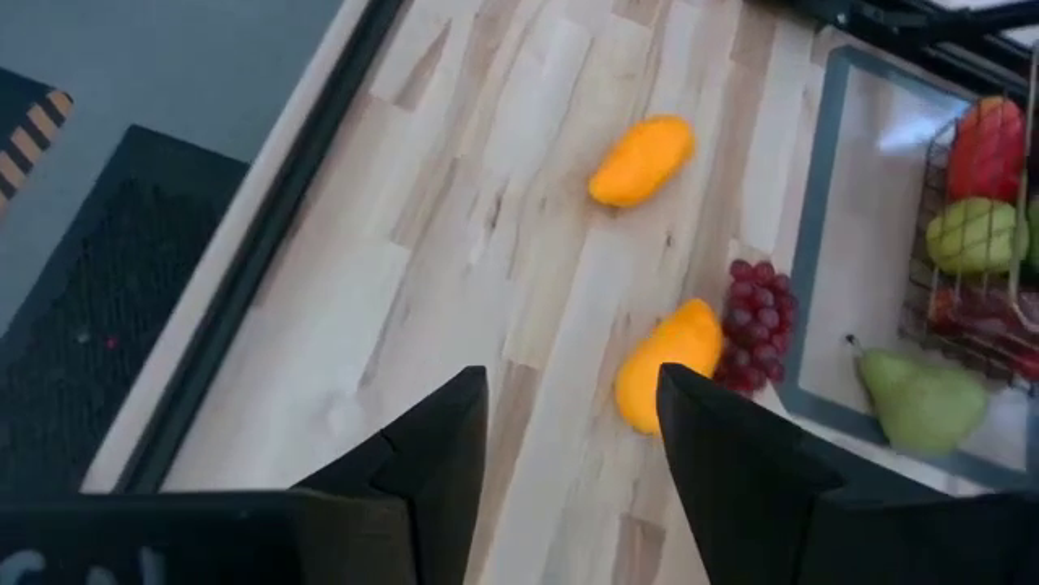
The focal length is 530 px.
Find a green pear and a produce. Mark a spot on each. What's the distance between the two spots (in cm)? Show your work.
Green pear: at (929, 397), depth ≈ 41.5 cm
Produce: at (643, 161), depth ≈ 43.5 cm
Offset across the image ≈ 29.5 cm
Depth offset = 43.5 - 41.5 = 2.0 cm
Total distance = sqrt(offset across the image^2 + depth offset^2) = sqrt(29.5^2 + 2.0^2) = 29.6 cm
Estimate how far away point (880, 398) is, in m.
0.450
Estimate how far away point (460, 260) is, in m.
0.429
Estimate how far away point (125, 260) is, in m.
0.624
